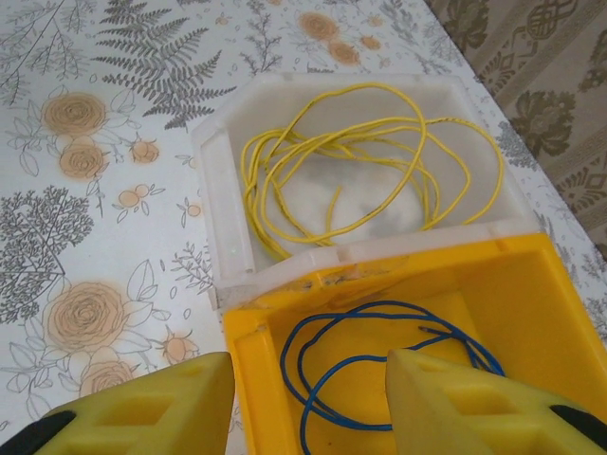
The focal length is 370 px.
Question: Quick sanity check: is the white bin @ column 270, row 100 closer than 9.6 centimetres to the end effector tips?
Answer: no

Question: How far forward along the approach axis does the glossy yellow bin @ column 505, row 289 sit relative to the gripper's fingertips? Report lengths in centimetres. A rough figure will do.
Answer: About 12 centimetres, forward only.

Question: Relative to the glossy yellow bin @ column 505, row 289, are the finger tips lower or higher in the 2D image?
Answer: In the 2D image, the finger tips appear lower than the glossy yellow bin @ column 505, row 289.

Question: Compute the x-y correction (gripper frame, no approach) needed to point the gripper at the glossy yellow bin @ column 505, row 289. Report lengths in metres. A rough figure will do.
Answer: Move 0.12 metres to the right and 0.06 metres down.

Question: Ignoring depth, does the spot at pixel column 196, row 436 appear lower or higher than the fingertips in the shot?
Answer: In the shot, the spot at pixel column 196, row 436 appears lower than the fingertips.

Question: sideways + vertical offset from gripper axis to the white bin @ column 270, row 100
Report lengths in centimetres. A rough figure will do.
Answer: In gripper coordinates, pointing the fingers straight at the white bin @ column 270, row 100 calls for a shift of 2 centimetres to the left and 5 centimetres up.

